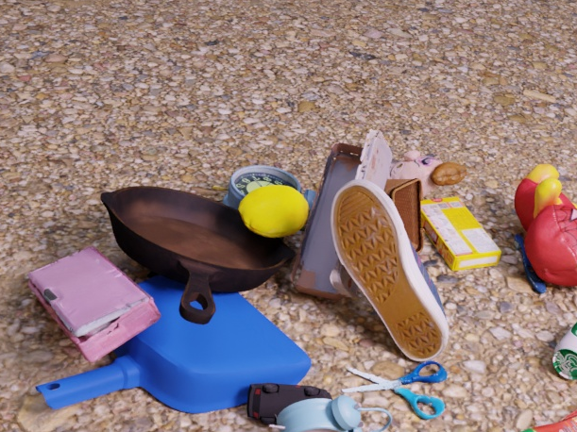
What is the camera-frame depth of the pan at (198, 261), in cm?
103.3
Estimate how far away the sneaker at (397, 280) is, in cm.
105.5
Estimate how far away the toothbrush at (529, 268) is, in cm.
124.0
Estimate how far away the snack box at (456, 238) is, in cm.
127.5
